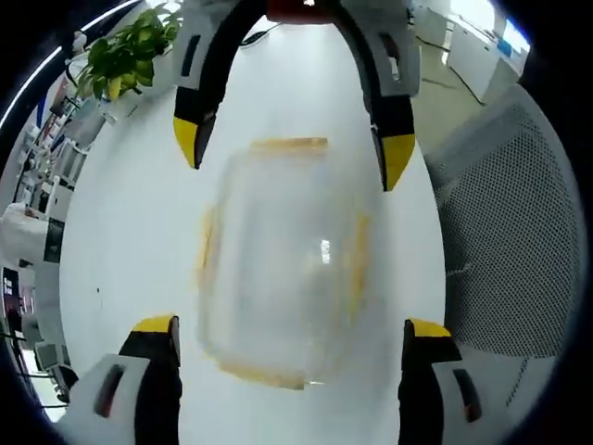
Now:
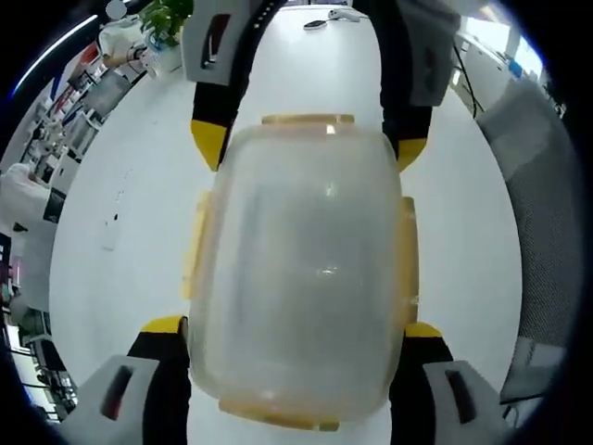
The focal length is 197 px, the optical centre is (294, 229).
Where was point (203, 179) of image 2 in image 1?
[139, 272]
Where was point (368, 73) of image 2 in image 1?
[273, 119]
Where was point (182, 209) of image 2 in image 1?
[133, 294]
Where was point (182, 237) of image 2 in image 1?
[137, 314]
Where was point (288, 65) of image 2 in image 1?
hidden
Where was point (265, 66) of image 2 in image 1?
hidden
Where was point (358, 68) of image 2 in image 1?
[265, 111]
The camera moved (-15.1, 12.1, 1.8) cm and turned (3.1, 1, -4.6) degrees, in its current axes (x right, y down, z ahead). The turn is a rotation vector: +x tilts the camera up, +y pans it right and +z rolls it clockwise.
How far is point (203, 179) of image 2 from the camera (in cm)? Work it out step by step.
In image 1: (139, 272)
Lens distortion: too large to triangulate
Depth ≈ 21.0 cm
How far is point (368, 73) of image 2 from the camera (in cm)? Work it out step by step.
In image 1: (273, 119)
Lens distortion: too large to triangulate
Depth ≈ 24.2 cm
